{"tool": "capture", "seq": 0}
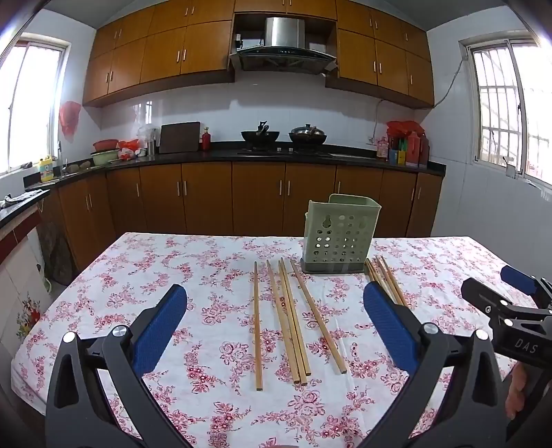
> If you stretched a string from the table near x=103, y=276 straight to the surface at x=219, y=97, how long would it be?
I get 77.4 in.
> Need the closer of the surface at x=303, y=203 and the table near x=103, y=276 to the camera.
It looks like the table near x=103, y=276 is nearer.
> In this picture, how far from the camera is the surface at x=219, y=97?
I'd estimate 68.6 in.
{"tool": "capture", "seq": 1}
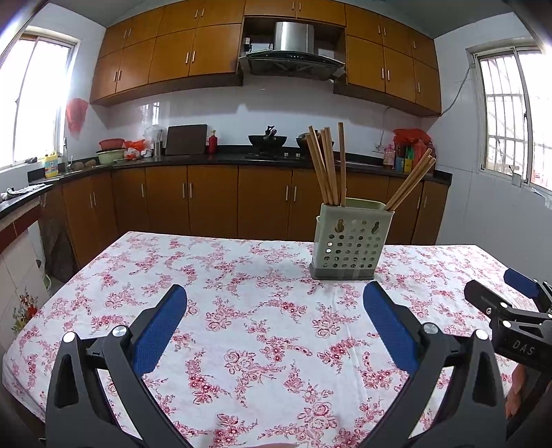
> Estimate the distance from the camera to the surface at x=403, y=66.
52.4 in, roughly.
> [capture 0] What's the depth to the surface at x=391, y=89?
Maybe 57.0 in.
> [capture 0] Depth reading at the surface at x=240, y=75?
It's 66.1 in away.
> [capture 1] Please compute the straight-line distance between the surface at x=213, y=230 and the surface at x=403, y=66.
About 91.4 in apart.
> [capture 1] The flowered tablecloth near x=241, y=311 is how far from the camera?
Somewhere near 11.6 in.
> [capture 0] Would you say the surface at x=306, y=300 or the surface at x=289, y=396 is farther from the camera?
The surface at x=306, y=300 is more distant.
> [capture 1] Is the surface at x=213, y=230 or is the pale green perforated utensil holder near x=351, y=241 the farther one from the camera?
That would be the surface at x=213, y=230.
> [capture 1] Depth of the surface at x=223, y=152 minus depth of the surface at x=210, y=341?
Around 66.3 in deeper.
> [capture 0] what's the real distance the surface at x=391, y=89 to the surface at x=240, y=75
The distance is about 56.6 in.
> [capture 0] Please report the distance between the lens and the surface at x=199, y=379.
Around 7.2 in.
